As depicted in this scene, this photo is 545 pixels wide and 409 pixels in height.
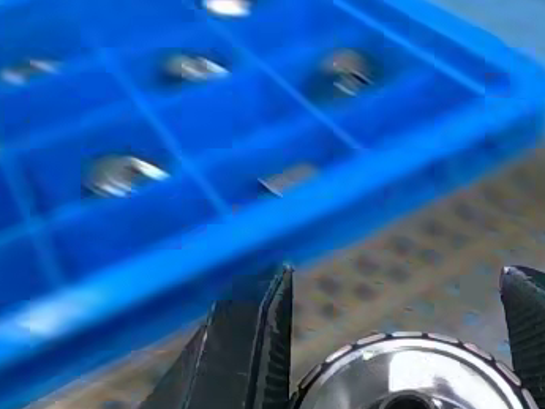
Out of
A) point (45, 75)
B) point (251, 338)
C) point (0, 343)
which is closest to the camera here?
point (251, 338)

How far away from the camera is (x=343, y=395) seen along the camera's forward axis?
8.4 cm

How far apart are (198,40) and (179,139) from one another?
7.7 cm

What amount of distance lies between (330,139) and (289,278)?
15.4cm

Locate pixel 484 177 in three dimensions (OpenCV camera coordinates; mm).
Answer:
(74, -9, 212)

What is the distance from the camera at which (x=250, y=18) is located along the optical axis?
12.95 inches

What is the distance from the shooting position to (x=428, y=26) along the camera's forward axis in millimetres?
251

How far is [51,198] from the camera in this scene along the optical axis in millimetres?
251

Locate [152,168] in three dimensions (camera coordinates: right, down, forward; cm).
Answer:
(-4.6, -1.4, 24.7)

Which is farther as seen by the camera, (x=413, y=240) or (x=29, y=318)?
(x=413, y=240)

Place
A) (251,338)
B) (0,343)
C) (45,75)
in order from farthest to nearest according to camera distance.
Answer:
(45,75), (0,343), (251,338)

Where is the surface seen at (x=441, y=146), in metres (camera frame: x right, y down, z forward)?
(0.055, -0.019, 0.197)

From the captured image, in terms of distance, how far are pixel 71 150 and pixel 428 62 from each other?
0.148 meters

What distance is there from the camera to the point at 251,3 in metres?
0.341

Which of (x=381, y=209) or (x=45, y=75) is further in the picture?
(x=45, y=75)

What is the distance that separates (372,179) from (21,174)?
14.0 cm

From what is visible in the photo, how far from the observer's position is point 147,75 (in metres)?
0.305

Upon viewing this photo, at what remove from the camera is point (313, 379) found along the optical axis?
0.085 metres

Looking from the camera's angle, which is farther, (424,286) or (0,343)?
(424,286)

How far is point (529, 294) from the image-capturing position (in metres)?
0.086

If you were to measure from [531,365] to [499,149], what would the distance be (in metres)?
0.143

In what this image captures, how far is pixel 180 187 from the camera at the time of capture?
228 millimetres
